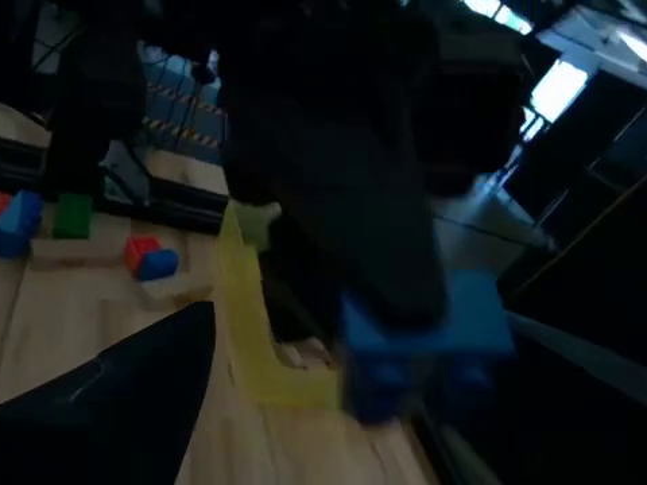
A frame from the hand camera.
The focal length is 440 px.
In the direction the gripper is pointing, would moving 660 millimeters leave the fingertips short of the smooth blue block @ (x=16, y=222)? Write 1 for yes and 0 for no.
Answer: 0
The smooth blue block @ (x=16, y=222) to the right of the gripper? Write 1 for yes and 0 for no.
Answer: 0
